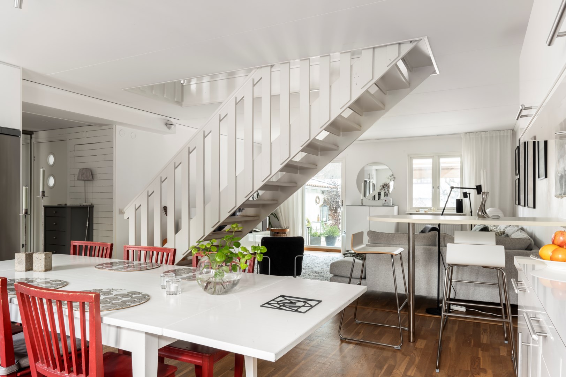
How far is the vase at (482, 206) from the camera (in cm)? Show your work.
Opposite edges: (482, 191), (483, 218)
Actual span ≈ 20.6 cm
Apparent span = √((483 - 482)² + (218 - 191)²) = 27 px
Focal length ≈ 380 px
Depth = focal length × actual span / apparent span = 380 × 20.6 / 27 = 289.9 cm
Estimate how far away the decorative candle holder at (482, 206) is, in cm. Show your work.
Opposite edges: (482, 191), (483, 217)
Actual span ≈ 20.6 cm
Apparent span = √((483 - 482)² + (217 - 191)²) = 26 px
Depth = focal length × actual span / apparent span = 380 × 20.6 / 26 = 301.1 cm
